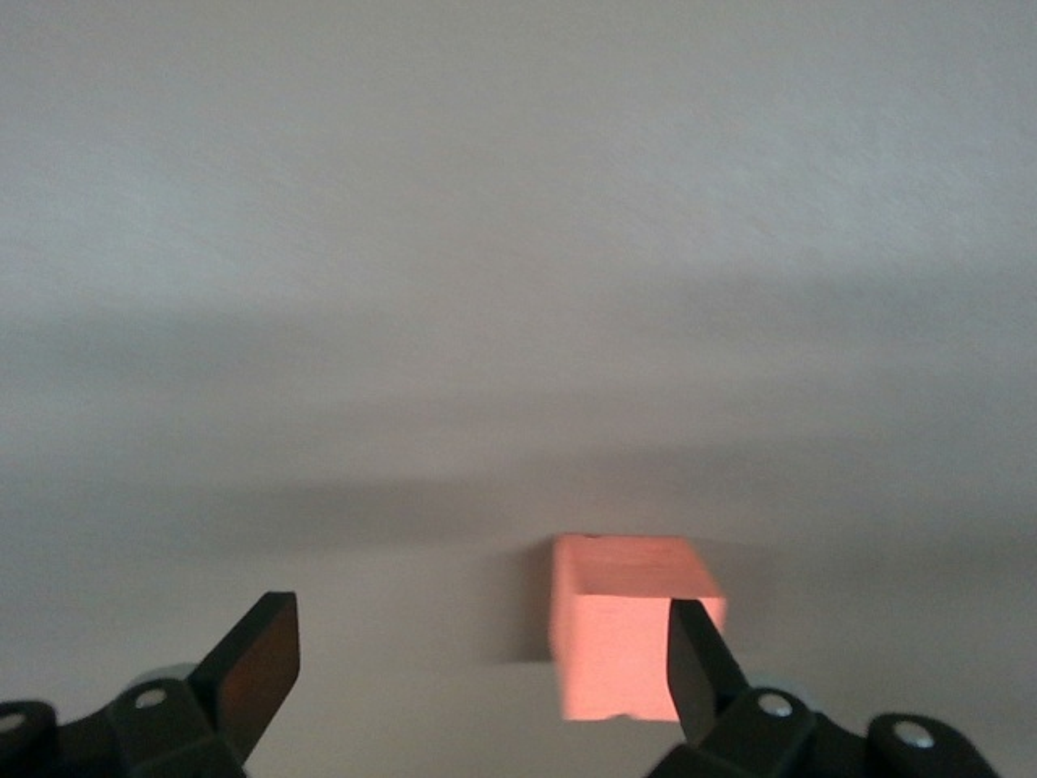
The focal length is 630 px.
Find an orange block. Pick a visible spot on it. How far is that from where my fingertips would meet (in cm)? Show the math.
Where the fingertips would meet: pixel (484, 633), depth: about 16.4 cm
Orange block: pixel (624, 649), depth: about 25.9 cm
Ahead = object depth - fingertip depth = 25.9 - 16.4 = 9.5 cm
Right of the fingertips: about 5.2 cm
Down from the fingertips: about 4.3 cm
Total distance = sqrt(ahead^2 + right^2 + down^2) = sqrt(9.5^2 + 5.2^2 + 4.3^2) = 11.7 cm
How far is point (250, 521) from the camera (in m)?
0.301
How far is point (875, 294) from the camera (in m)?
0.289
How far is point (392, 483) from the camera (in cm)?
29.9
